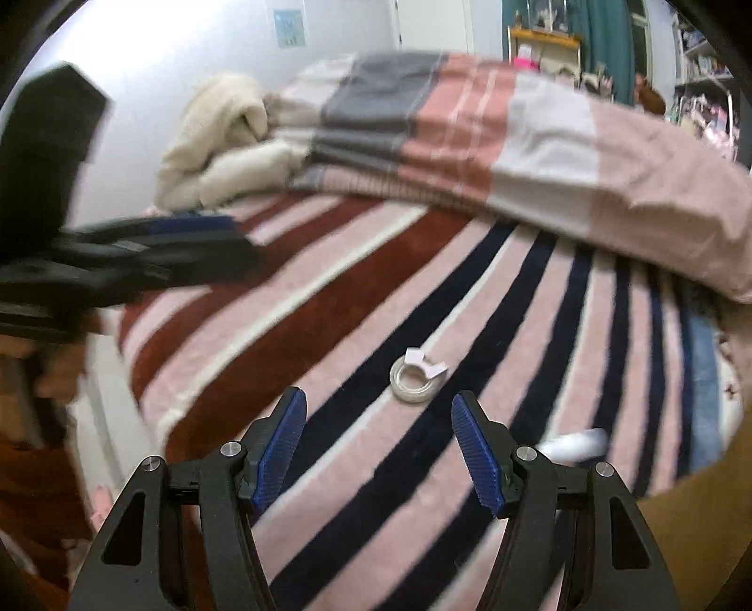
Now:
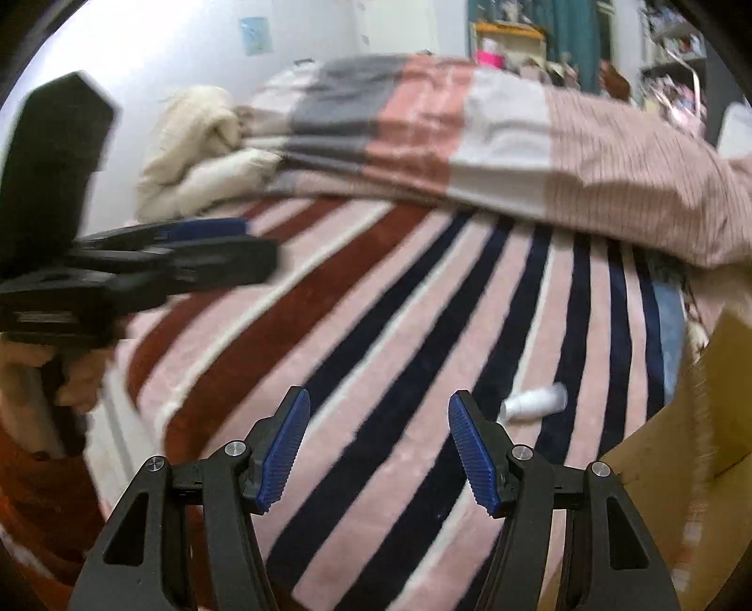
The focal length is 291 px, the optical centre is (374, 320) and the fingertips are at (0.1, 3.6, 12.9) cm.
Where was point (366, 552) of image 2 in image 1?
[376, 594]
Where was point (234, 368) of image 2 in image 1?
[245, 382]
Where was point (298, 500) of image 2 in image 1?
[306, 536]
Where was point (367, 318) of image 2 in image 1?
[395, 337]
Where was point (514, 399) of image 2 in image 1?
[551, 443]
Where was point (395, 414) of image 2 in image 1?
[419, 452]
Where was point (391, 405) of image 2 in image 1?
[416, 442]
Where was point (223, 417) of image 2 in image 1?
[232, 434]
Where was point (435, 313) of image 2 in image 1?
[471, 337]
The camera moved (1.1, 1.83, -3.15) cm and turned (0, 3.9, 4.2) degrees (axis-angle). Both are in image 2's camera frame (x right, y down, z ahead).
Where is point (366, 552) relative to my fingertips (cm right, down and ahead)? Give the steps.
Match in image 1: (376, 594)
Lens distortion: too large to triangulate
Depth by eye: about 16.2 cm
Right of the camera: about -0.5 cm
Down from the camera: about 16.9 cm
From the fingertips = (right, down, depth) - fingertips = (-0.5, 16.9, 16.2) - (0.1, 3.6, 12.9) = (-0.6, 13.3, 3.3) cm
Between the fingers? no
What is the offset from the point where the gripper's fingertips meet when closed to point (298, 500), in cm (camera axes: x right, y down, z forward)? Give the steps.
Match in image 1: (306, 536)
Lens distortion: too large to triangulate
Depth by eye: about 19.1 cm
Right of the camera: about -6.0 cm
Down from the camera: about 14.2 cm
From the fingertips = (right, down, depth) - fingertips = (-6.0, 14.2, 19.1) - (0.1, 3.6, 12.9) = (-6.1, 10.6, 6.2) cm
Between the fingers? no
